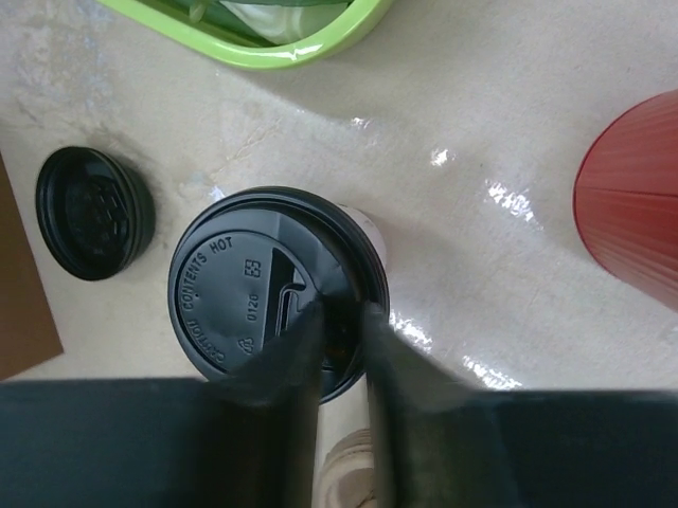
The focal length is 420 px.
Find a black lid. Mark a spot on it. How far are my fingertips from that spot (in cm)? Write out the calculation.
Where the fingertips would meet: pixel (343, 310), depth ≈ 14.9 cm
Black lid: pixel (95, 211), depth ≈ 29.4 cm
Ahead = object depth - fingertip depth = 29.4 - 14.9 = 14.5 cm
Right of the fingertips ≈ -17.8 cm
Down from the fingertips ≈ -5.3 cm
Straight-line distance = √(ahead² + right² + down²) = √(14.5² + (-17.8)² + (-5.3)²) = 23.6 cm
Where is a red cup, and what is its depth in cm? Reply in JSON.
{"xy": [627, 179], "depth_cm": 16.1}
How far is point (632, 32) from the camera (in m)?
0.21
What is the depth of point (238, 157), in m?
0.27
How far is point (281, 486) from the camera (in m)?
0.06
